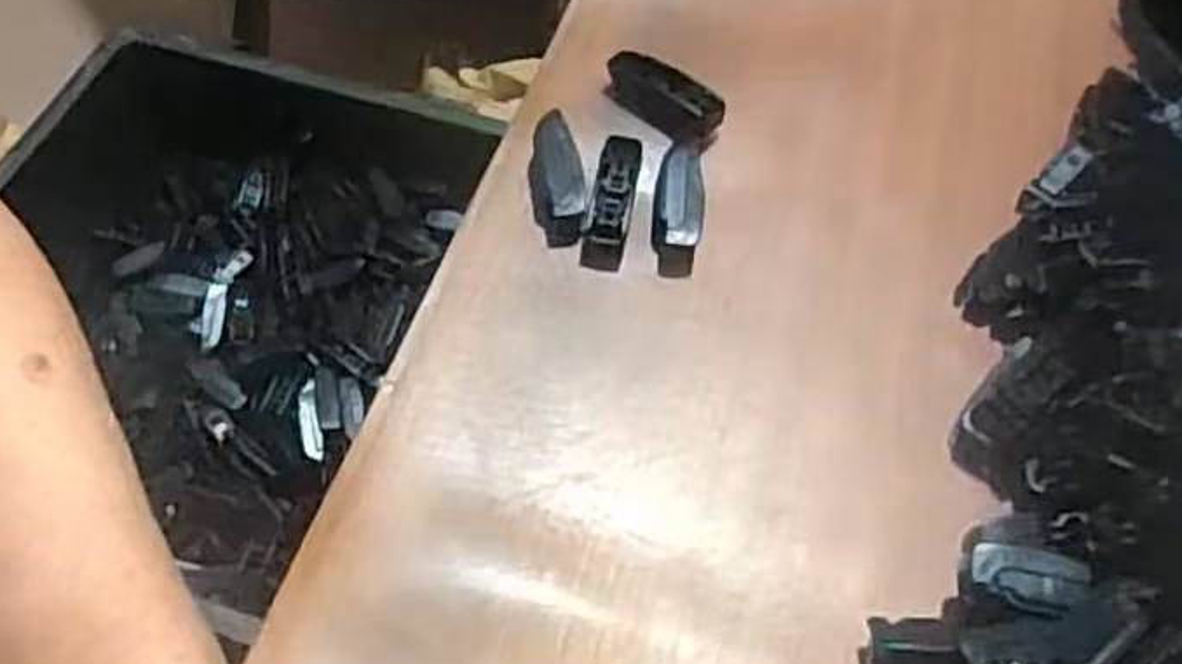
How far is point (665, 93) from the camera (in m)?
0.48
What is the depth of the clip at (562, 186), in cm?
45.6
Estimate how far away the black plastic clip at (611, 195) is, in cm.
45.2
